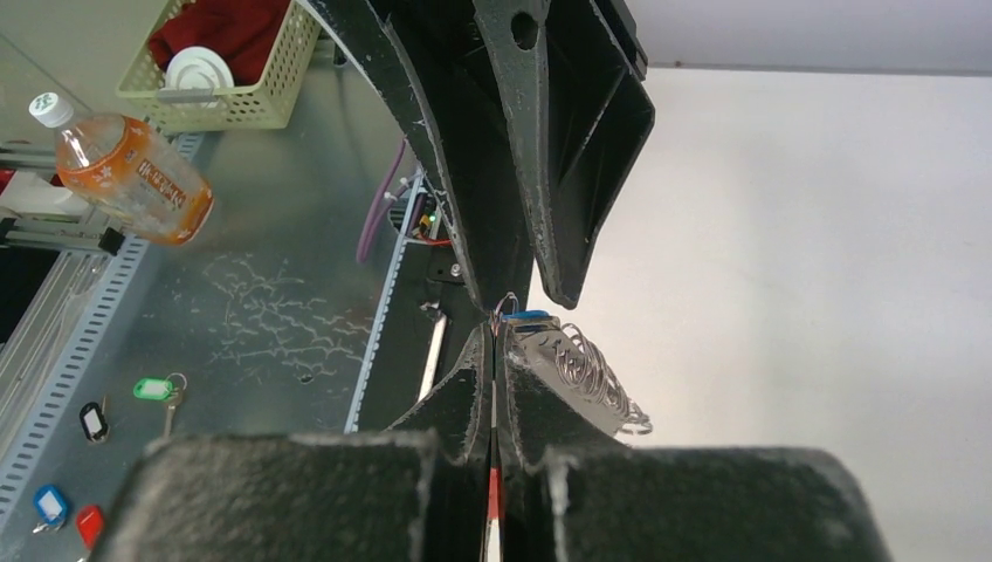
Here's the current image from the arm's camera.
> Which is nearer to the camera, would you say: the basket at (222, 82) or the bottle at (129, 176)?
It looks like the bottle is nearer.
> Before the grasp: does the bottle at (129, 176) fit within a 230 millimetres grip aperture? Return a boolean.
true
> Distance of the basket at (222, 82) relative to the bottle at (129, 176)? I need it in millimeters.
Estimated: 220 millimetres.
